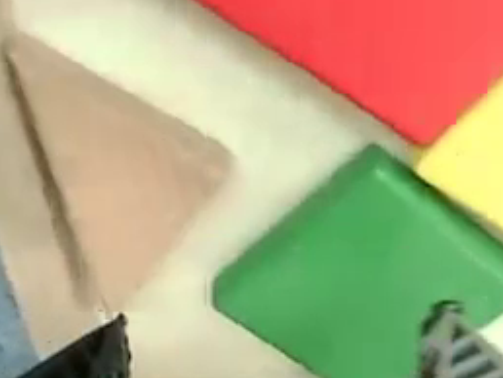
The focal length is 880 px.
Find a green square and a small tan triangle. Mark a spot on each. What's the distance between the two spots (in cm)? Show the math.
Green square: pixel (342, 281), depth ≈ 13.6 cm
Small tan triangle: pixel (133, 170), depth ≈ 13.1 cm
Offset across the image ≈ 3.6 cm
Depth offset = 13.6 − 13.1 = 0.5 cm
Straight-line distance = √(offset across the image² + depth offset²) = √(3.6² + 0.5²) = 3.6 cm
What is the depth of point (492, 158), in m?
0.122
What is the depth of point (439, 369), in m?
0.108
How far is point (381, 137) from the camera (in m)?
0.131
